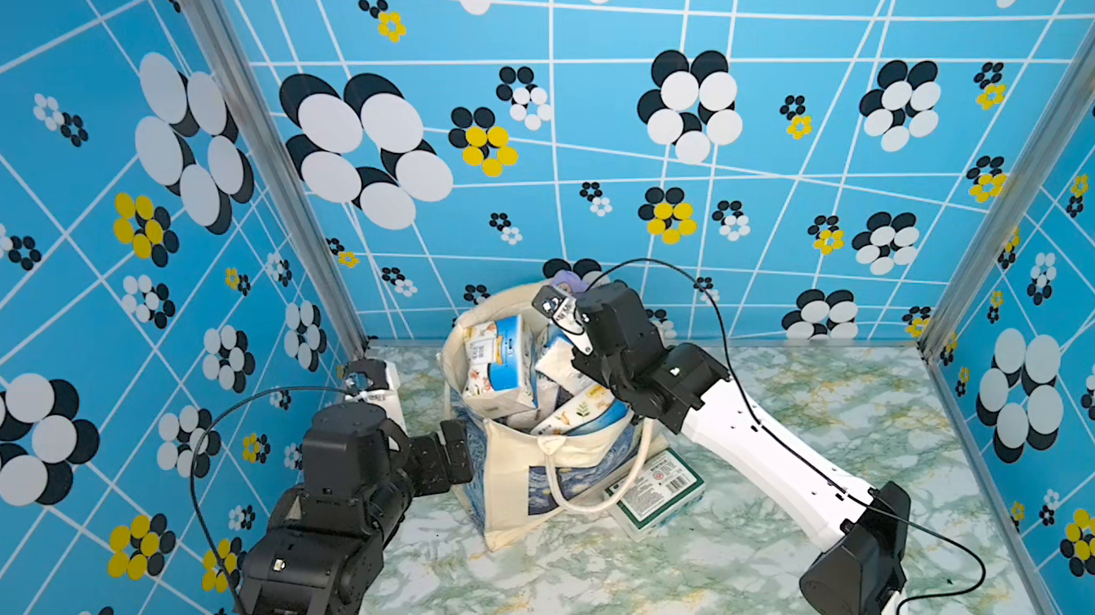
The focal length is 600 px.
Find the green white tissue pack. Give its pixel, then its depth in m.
(668, 483), 0.954 m
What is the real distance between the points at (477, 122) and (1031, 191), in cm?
88.2
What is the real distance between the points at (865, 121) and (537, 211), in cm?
54.3
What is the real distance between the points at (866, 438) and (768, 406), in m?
0.179
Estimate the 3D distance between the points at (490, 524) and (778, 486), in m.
0.491
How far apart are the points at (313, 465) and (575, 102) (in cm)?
69.8
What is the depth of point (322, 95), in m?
0.887
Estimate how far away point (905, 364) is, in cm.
119.1
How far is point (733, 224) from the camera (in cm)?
106.8
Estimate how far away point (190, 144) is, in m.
0.782
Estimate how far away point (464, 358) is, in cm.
85.0
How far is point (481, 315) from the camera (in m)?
0.920
